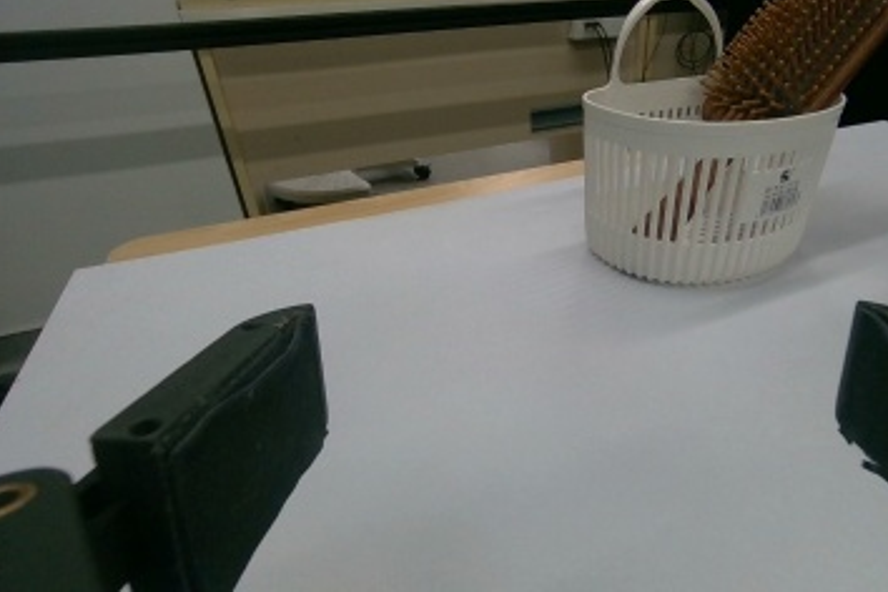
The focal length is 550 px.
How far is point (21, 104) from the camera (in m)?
1.055
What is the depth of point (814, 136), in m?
0.291
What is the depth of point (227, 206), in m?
1.310
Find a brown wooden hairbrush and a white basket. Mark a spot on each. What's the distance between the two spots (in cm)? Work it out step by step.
Brown wooden hairbrush: pixel (801, 48), depth ≈ 33.1 cm
White basket: pixel (701, 186), depth ≈ 29.1 cm
Difference across the image ≈ 11.9 cm
Depth difference = 33.1 - 29.1 = 4.0 cm
Total distance = sqrt(difference across the image^2 + depth difference^2) = sqrt(11.9^2 + 4.0^2) = 12.6 cm
